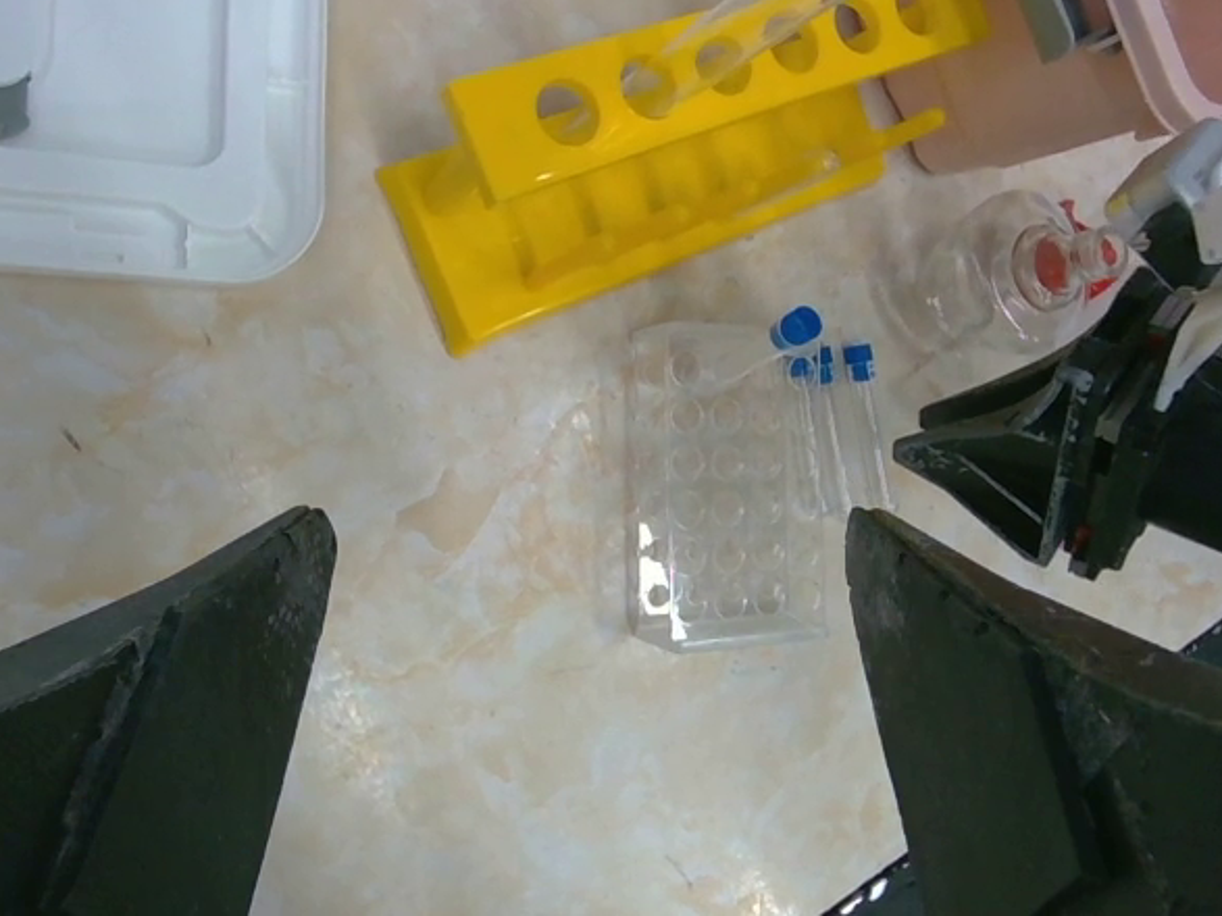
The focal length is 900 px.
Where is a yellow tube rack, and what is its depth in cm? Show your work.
Pixel: (506, 230)
Endpoints: (407, 239), (977, 0)
Size in the image = √((977 - 407)² + (239 - 0)²) = 618 px
Physical size ≈ 24.5 cm
Distance from the camera = focal length × physical size / size in the image = 900 × 24.5 / 618 = 35.7 cm
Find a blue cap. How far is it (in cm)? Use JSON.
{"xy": [860, 359], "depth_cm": 42.1}
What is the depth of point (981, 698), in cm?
9.8
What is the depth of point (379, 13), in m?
0.353
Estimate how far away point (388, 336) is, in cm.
34.9
